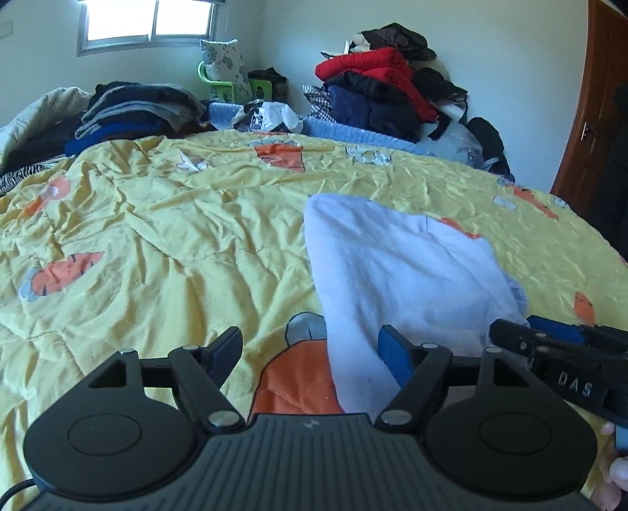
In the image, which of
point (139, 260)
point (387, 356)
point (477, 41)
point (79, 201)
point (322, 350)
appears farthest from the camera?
point (477, 41)

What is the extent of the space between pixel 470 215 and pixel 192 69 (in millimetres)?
2185

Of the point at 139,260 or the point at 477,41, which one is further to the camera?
the point at 477,41

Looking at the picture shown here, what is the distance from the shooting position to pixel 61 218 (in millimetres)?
243

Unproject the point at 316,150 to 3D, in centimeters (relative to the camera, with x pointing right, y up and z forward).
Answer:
(1.0, 20.3, 51.3)

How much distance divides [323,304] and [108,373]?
13.0cm

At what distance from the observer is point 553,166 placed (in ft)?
4.53

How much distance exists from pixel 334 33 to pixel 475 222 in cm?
216.7

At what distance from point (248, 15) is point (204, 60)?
0.85 meters

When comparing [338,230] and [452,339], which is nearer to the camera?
[452,339]

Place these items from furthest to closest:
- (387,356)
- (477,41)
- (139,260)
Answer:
1. (477,41)
2. (139,260)
3. (387,356)

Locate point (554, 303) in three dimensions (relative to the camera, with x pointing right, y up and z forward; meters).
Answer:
(0.272, -0.047, 0.241)

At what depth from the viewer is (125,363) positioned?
77mm

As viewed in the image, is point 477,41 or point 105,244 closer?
point 105,244

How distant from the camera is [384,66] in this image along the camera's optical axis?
1158mm

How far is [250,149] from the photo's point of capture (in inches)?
18.62

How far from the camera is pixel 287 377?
16.1cm

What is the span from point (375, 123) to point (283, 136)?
89.0 centimetres

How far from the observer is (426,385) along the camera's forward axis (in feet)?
0.23

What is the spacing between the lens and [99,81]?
46.28 inches

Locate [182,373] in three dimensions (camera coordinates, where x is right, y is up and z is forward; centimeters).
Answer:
(-3.7, -3.2, 7.4)

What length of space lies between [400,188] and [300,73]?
217.1 cm

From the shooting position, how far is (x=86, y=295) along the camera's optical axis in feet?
0.58
